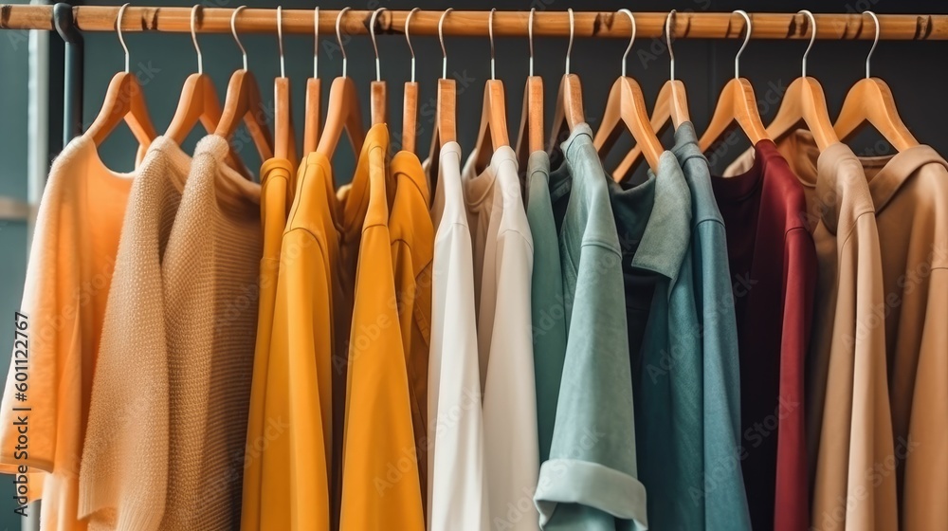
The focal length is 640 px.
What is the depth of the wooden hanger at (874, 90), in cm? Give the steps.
Edge pixels: (864, 12), (907, 150)
True size ≈ 18.2 cm
Apparent size = √((907 − 864)² + (150 − 12)²) = 145 px
Distance from the camera = focal length × true size / apparent size = 640 × 18.2 / 145 = 80.3 cm
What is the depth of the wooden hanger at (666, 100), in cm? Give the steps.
Edge pixels: (675, 10), (619, 180)
True size ≈ 25.0 cm
Apparent size = √((675 − 619)² + (180 − 10)²) = 179 px
Distance from the camera = focal length × true size / apparent size = 640 × 25.0 / 179 = 89.4 cm
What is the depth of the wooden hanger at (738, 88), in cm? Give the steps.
Edge pixels: (735, 10), (753, 145)
True size ≈ 17.9 cm
Apparent size = √((753 − 735)² + (145 − 10)²) = 136 px
Distance from the camera = focal length × true size / apparent size = 640 × 17.9 / 136 = 84.2 cm
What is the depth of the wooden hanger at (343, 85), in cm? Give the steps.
Edge pixels: (349, 8), (327, 157)
True size ≈ 19.7 cm
Apparent size = √((349 − 327)² + (157 − 8)²) = 151 px
Distance from the camera = focal length × true size / apparent size = 640 × 19.7 / 151 = 83.5 cm
